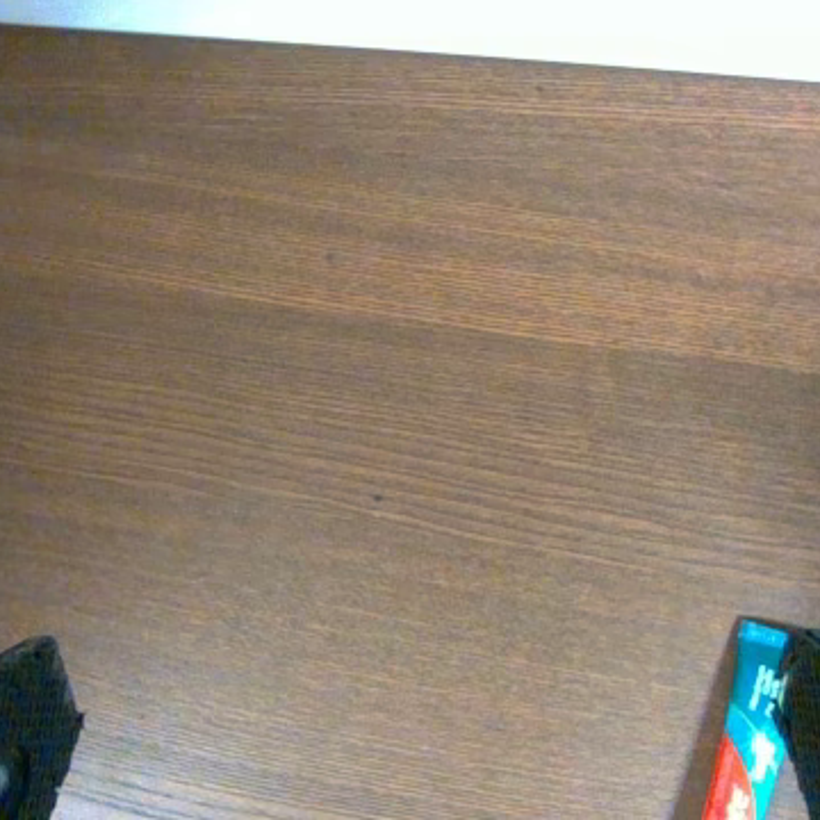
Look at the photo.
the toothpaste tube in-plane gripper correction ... Right 5.5 in; down 7.9 in.
